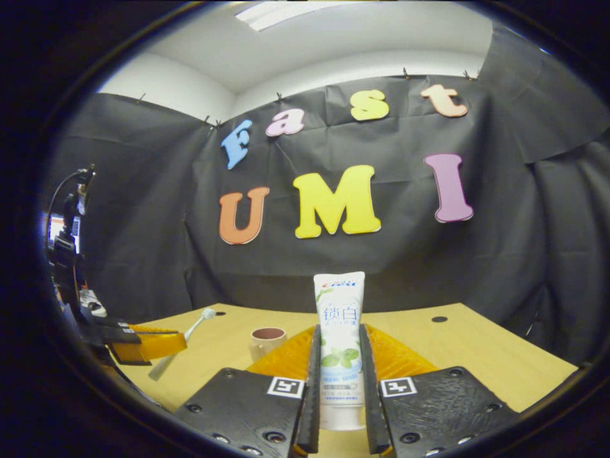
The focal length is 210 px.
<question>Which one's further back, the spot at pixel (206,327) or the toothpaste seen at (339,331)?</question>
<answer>spot at pixel (206,327)</answer>
